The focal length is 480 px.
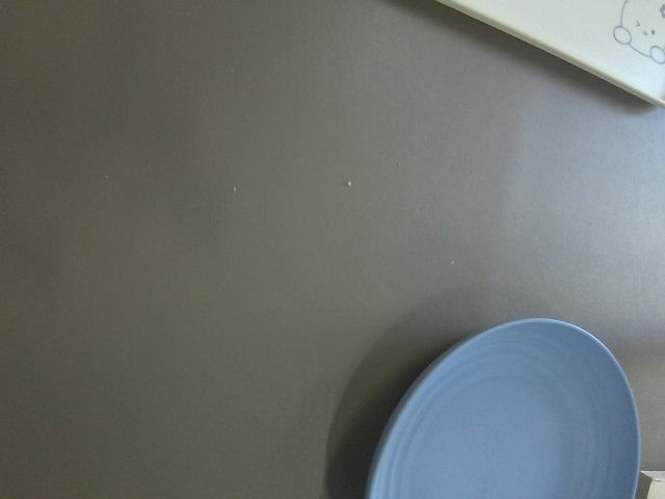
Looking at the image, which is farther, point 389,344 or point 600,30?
point 600,30

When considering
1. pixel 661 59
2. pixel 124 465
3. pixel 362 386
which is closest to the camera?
pixel 124 465

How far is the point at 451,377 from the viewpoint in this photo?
303mm

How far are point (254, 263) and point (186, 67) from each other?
0.106 metres

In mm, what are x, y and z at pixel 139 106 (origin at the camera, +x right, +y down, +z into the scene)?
(-94, -71, 236)

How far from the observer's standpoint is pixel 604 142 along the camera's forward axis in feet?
1.171

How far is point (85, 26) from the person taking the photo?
225 millimetres

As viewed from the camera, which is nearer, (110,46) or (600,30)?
(110,46)

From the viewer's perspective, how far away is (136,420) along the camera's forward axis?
245mm

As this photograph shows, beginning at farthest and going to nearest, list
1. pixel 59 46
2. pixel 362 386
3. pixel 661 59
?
pixel 661 59 → pixel 362 386 → pixel 59 46

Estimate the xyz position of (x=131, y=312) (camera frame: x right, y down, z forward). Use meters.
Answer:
(-0.100, 0.030, 0.240)

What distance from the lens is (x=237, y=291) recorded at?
0.853ft

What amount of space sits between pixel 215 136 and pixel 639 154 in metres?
0.322

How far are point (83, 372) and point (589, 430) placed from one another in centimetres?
34.3

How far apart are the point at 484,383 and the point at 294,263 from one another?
155mm

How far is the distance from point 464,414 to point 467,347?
0.059m

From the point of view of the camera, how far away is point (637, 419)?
344 mm

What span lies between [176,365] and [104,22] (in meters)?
0.171

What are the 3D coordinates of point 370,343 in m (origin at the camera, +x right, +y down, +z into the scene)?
(0.023, 0.055, 0.293)

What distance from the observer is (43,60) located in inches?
8.62

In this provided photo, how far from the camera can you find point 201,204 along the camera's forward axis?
0.820 feet

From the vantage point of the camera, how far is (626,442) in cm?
35.2
